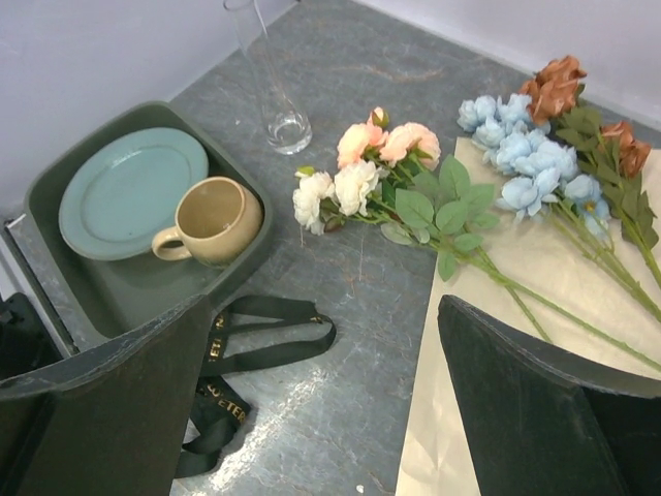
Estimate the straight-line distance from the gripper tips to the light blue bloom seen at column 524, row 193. Approximately 36.6cm.
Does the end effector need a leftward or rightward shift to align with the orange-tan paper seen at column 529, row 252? Right.
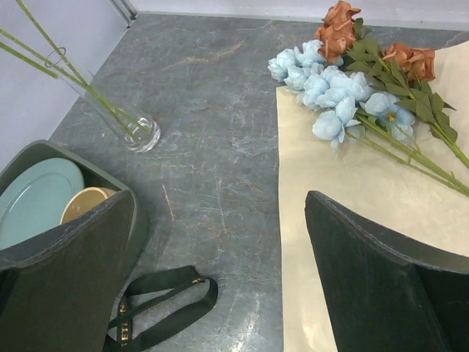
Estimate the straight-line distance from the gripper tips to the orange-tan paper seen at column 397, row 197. Approximately 31.4cm.
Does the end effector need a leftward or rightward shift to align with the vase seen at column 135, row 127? Left.
